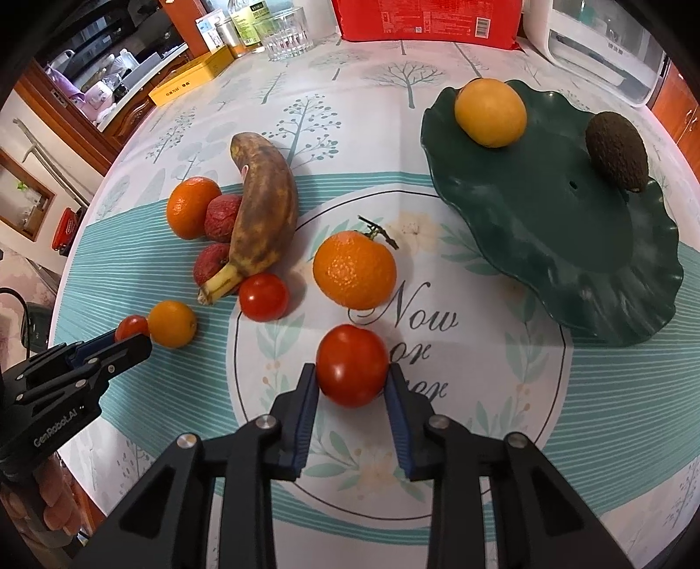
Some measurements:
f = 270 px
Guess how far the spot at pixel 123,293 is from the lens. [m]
0.189 meters
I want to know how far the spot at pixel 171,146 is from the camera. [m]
0.253 meters
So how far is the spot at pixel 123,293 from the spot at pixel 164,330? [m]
0.118 meters
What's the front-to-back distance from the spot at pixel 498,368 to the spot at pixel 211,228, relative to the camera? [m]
0.030 meters
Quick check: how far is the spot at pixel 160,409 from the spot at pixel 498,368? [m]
0.224 meters
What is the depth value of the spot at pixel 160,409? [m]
0.148 meters
